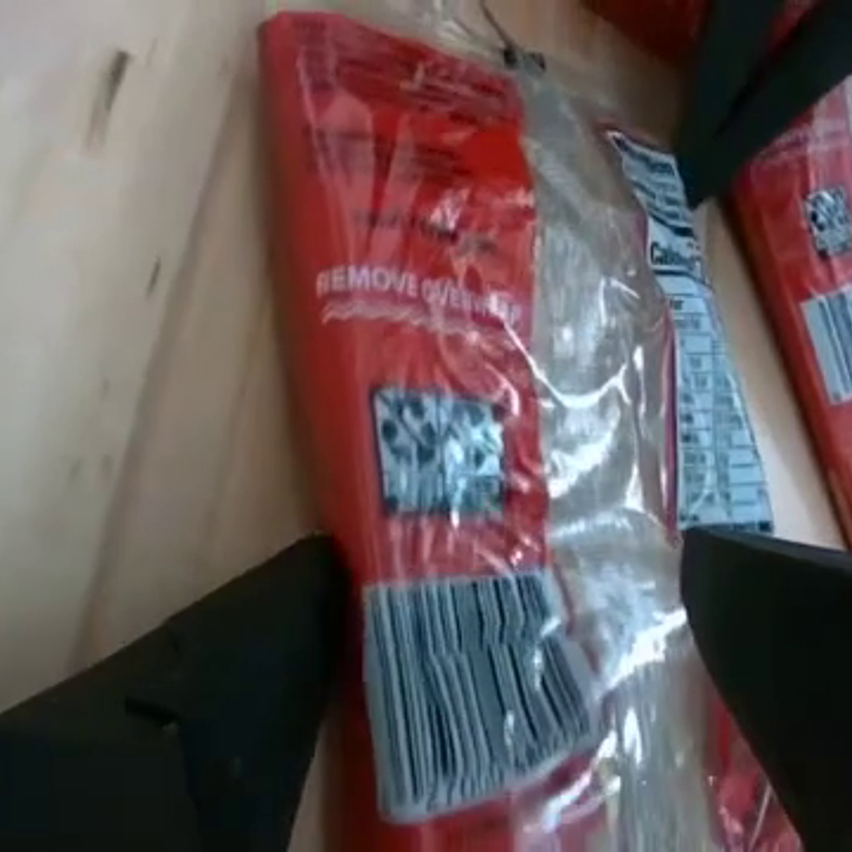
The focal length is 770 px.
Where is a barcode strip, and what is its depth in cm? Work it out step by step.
Location: (479, 673)
Opposite edges: (468, 581), (489, 795)
Size in the image = sqrt((489 - 468)^2 + (795 - 581)^2) = 215 px
Actual size: about 2.6 cm
Distance = focal length * actual size / size in the image = 770 * 2.6 / 215 = 9.3 cm
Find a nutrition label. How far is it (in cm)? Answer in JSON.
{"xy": [725, 495], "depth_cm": 13.8}
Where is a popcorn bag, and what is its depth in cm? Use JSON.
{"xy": [472, 306], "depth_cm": 10.8}
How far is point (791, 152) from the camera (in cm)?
19.4
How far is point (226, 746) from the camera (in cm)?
6.6
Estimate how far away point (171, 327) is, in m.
0.095
